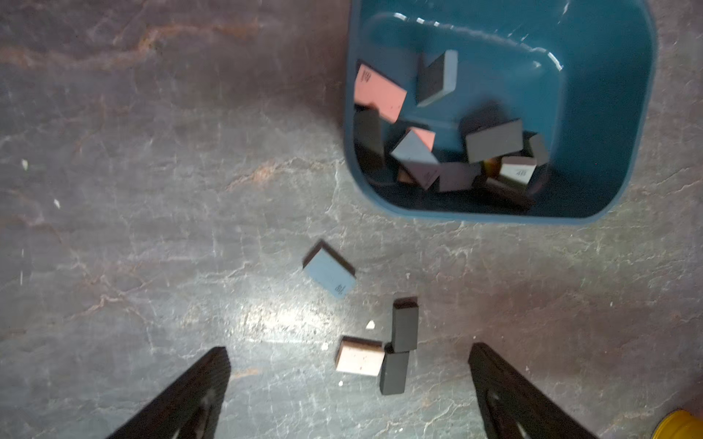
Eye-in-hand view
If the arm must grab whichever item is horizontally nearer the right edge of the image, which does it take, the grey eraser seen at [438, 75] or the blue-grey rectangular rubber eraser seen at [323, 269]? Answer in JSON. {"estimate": "the grey eraser"}
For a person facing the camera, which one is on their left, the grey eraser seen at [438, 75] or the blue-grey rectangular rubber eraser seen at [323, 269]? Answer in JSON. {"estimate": "the grey eraser"}
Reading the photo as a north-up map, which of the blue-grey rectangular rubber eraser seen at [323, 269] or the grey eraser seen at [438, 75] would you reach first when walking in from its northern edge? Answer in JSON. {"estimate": "the grey eraser"}
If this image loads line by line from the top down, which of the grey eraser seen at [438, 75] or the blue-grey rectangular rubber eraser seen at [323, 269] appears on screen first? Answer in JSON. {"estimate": "the grey eraser"}
